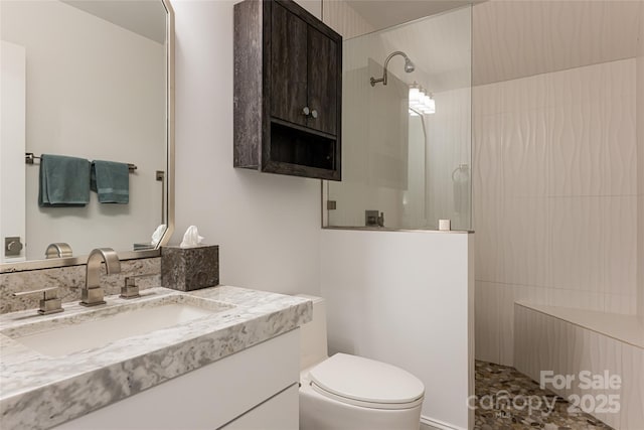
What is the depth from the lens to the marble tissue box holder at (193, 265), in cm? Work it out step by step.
Edge pixels: (160, 268), (219, 268)
Real size parallel to the image plane ≈ 20.7 cm
Apparent size = 219 − 160 = 59 px
Focal length ≈ 370 px
Depth = focal length × real size ÷ apparent size = 370 × 20.7 ÷ 59 = 129.8 cm
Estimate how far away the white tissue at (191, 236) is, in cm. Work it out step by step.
Edge pixels: (182, 237), (203, 237)
Real size parallel to the image plane ≈ 7.6 cm
Apparent size = 203 − 182 = 21 px
Depth = focal length × real size ÷ apparent size = 370 × 7.6 ÷ 21 = 133.9 cm
